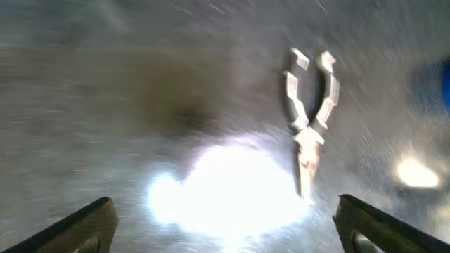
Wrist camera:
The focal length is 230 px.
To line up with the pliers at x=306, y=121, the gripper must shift right.
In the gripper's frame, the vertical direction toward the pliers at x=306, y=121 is down.
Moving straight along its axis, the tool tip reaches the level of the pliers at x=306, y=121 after 17.1 cm.
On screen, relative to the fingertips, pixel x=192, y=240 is lower.
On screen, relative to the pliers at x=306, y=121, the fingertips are lower.
